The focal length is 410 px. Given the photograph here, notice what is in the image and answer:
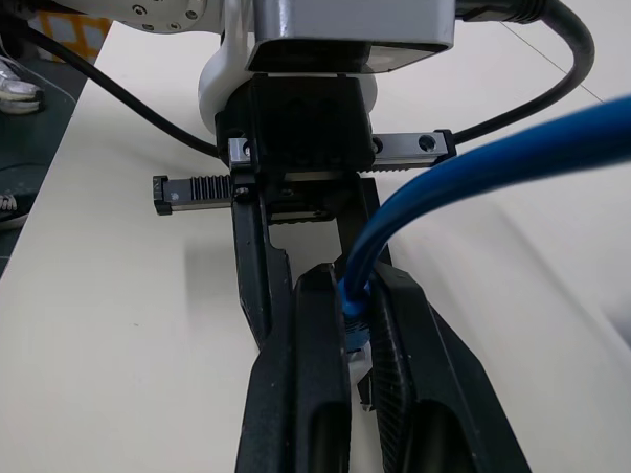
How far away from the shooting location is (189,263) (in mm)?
176

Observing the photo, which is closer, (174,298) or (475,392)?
(475,392)

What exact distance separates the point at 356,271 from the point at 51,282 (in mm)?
144

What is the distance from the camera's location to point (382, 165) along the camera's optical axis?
0.144 m

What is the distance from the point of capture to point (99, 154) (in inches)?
8.40

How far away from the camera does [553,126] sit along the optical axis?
4.4cm

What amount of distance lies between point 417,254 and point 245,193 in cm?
9.6

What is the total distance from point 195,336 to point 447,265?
4.52 inches

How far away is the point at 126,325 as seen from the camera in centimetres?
15.5

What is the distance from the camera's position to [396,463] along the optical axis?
2.55 inches

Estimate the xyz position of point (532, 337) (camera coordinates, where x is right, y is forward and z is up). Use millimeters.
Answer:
(89, 169, -42)

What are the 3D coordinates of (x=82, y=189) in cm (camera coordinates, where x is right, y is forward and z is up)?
(-11.4, 19.8, 2.3)

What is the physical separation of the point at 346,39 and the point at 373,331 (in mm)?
55

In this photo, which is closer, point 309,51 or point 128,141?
point 309,51

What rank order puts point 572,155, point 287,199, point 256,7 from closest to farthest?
point 572,155
point 256,7
point 287,199

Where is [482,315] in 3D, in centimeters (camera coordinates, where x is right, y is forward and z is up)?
(7.1, 17.4, -3.3)

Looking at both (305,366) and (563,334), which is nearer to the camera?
(305,366)

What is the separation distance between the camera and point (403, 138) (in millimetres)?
145

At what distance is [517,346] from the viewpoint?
0.544 feet

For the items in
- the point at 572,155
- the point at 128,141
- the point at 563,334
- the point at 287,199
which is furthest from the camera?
the point at 128,141

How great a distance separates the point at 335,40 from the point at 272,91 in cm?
5.1

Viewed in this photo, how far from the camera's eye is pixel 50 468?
0.398 feet
